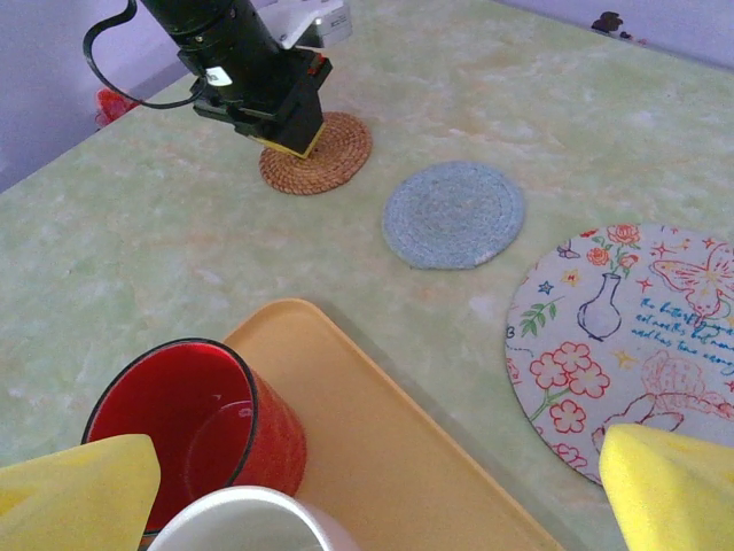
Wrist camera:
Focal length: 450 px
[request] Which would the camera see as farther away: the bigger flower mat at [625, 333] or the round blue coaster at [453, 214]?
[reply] The round blue coaster is further.
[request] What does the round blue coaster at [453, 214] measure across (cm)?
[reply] Maybe 10.7 centimeters.
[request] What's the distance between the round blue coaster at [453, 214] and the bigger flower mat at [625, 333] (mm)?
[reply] Approximately 143 millimeters.
